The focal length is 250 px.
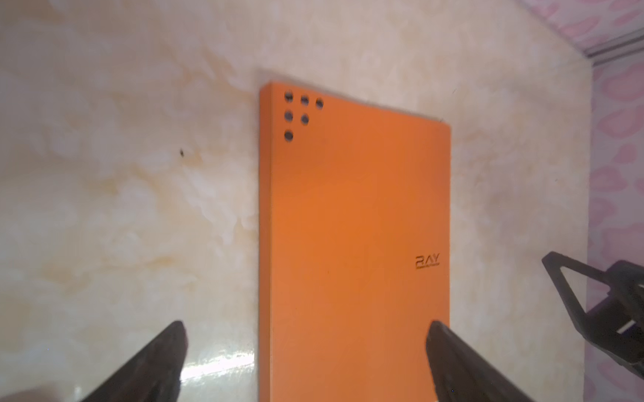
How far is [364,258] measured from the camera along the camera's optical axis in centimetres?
24.3

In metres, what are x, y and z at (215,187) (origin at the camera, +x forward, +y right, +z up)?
(0.190, -0.085, 0.010)

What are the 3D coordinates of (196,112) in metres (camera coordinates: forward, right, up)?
(0.182, -0.097, 0.064)

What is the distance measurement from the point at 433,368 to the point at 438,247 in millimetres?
224

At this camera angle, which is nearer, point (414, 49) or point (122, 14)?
point (122, 14)

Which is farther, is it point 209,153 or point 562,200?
point 562,200

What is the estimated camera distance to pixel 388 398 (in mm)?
269

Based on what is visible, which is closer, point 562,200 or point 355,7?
point 355,7

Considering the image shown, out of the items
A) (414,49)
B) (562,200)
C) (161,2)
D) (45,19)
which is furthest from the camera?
(562,200)

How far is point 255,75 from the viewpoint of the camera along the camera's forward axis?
204mm

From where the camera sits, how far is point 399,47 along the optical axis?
0.944ft

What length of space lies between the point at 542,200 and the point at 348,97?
0.422m

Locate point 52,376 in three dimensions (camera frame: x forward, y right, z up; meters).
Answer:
(0.143, -0.166, -0.101)

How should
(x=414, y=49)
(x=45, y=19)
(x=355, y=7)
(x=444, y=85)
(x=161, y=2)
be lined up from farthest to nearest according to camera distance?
(x=444, y=85)
(x=414, y=49)
(x=355, y=7)
(x=161, y=2)
(x=45, y=19)

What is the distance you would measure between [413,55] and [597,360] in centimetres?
71.2

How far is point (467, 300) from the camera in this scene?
346mm

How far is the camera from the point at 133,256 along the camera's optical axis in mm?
163

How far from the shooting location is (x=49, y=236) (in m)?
0.141

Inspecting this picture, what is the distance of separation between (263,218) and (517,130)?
436 mm

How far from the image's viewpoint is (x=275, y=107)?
0.195 metres

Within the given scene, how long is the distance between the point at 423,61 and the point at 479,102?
11.8 centimetres

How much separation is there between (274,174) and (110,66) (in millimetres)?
130

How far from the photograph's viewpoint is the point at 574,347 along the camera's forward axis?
0.527 meters
